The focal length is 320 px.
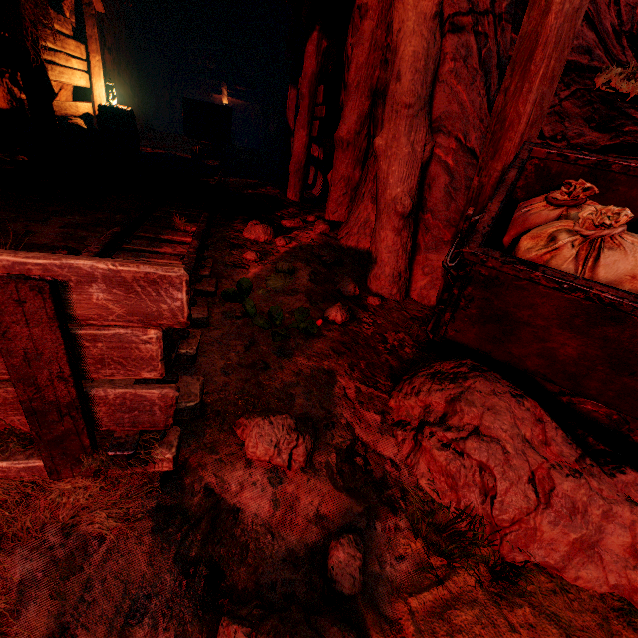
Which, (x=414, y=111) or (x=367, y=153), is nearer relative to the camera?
(x=414, y=111)

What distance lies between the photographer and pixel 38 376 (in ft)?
3.05

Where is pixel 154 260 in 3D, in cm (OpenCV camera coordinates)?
(-145, -51, 280)

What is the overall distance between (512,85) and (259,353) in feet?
7.72

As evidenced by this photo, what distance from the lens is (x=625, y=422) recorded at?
1845 mm

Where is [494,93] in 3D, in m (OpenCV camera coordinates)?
(1.77, -2.27, 3.20)

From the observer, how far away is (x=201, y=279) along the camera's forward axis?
2.55 metres

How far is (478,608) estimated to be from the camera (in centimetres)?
124

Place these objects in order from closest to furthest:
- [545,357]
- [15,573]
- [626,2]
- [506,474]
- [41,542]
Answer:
[15,573], [41,542], [506,474], [545,357], [626,2]

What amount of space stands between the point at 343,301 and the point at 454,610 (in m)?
2.03

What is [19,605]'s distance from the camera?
1.01 m

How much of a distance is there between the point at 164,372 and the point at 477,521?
1.51 meters

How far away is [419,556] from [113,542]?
1207mm

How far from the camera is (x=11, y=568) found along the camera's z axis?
1.06m

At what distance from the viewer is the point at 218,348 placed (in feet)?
6.84

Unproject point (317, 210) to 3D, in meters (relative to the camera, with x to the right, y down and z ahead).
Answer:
(-0.03, -2.00, 5.89)

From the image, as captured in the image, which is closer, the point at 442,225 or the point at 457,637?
the point at 457,637

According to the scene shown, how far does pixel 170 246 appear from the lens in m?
3.13

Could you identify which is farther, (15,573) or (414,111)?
(414,111)

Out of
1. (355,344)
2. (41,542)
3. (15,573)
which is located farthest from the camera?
(355,344)

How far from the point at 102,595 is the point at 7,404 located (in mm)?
701

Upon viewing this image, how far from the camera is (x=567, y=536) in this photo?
1.34 meters

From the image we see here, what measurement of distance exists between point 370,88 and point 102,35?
8641 mm
